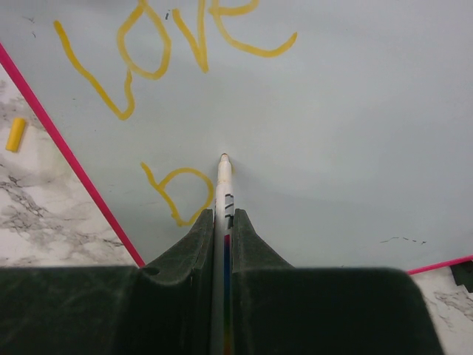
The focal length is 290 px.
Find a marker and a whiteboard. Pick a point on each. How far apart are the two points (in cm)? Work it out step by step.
Marker: pixel (18, 123), depth ~ 35.9 cm
Whiteboard: pixel (335, 103), depth ~ 17.5 cm
Offset in the image plane ~ 33.5 cm
Depth offset = 35.9 - 17.5 = 18.4 cm
Straight-line distance = sqrt(offset in the image plane**2 + depth offset**2) = sqrt(33.5**2 + 18.4**2) = 38.2 cm
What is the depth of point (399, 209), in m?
0.227
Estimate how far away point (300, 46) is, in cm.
15.6
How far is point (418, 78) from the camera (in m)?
0.173
